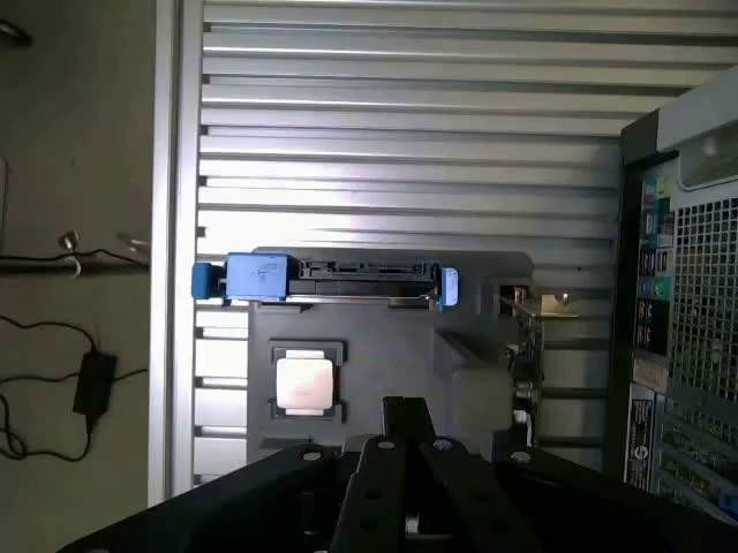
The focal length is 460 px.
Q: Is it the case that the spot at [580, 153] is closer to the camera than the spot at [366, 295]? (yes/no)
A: No
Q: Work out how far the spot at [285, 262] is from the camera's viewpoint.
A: 19.7 cm
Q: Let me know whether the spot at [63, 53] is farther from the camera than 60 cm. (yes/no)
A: Yes
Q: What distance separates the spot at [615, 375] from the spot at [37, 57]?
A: 152.3 cm
